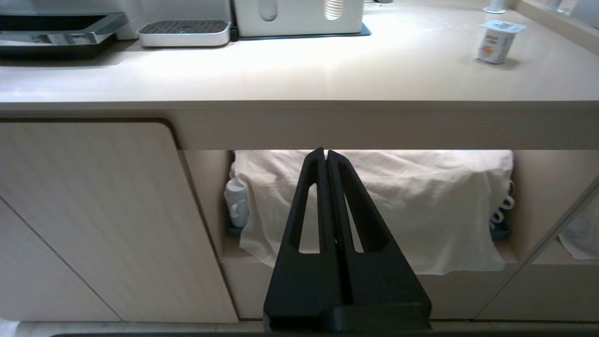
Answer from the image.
* **depth of the surface at [485, 13]:** 83.3 centimetres
* **farther from camera (the surface at [105, 167] vs the surface at [468, 325]):** the surface at [468, 325]
* **the surface at [256, 167] minus the surface at [79, 178] depth:** 23.8 centimetres
* **distance from camera to the surface at [79, 198]:** 63.5 centimetres
* **camera range to the surface at [103, 87]:** 52.3 centimetres
